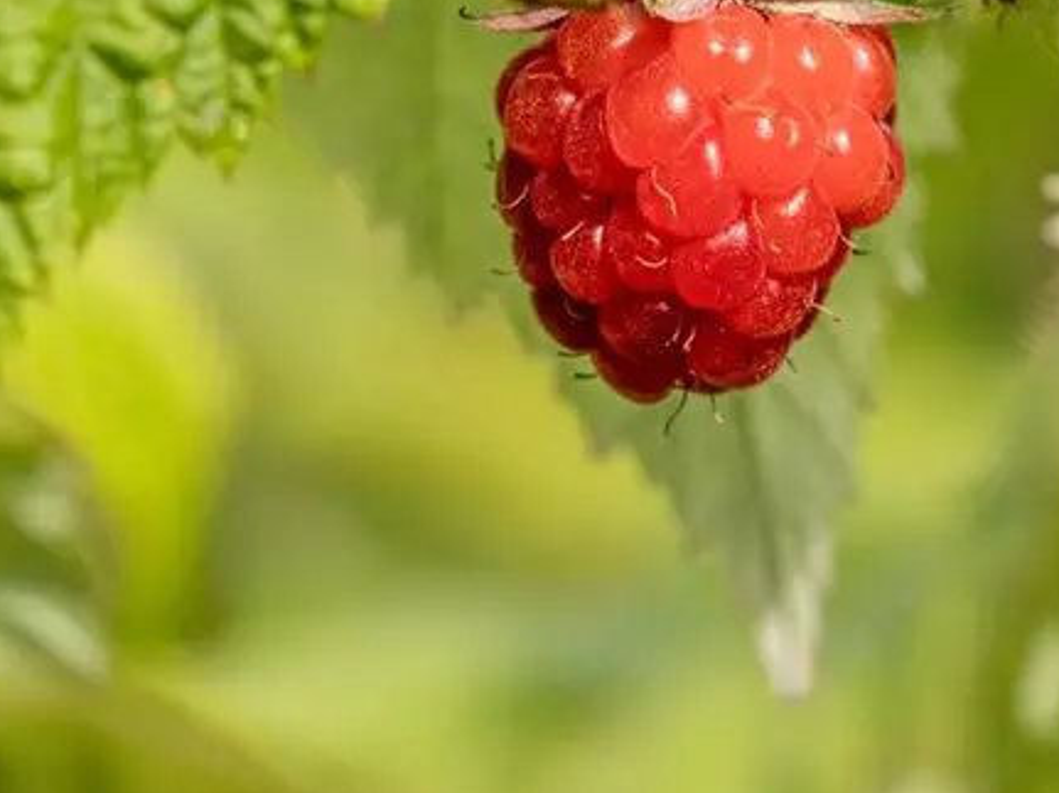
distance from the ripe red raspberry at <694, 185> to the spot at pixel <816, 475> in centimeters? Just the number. 3.1
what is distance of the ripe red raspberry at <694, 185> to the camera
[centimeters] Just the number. 21.1
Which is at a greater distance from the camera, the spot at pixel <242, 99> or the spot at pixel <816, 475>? spot at pixel <816, 475>
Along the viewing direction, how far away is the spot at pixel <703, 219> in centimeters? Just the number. 21.1
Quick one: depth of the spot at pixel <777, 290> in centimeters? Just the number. 21.2
